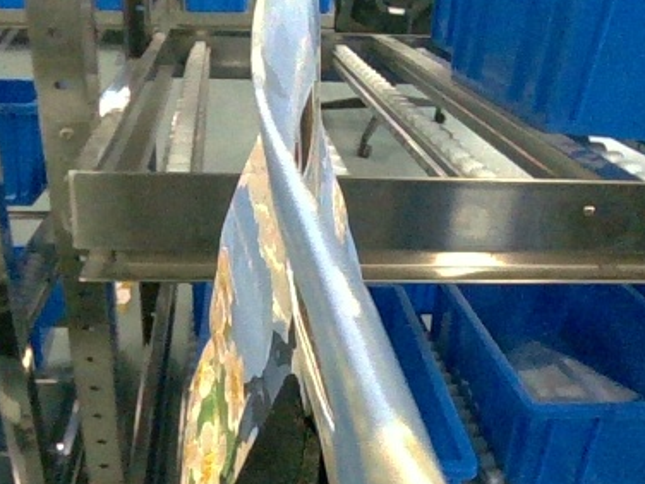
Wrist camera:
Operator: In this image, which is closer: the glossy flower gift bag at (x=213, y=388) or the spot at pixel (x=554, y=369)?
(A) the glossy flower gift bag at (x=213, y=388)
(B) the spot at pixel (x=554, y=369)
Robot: A
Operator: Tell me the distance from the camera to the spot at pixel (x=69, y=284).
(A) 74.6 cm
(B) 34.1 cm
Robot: A
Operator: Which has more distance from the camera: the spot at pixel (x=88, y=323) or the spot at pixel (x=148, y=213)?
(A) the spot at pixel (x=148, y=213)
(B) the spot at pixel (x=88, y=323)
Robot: B
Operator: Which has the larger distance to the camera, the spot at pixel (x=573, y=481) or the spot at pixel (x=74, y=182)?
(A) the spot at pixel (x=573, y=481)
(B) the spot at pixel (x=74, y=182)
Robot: A
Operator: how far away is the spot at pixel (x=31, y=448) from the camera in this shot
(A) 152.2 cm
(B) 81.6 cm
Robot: B
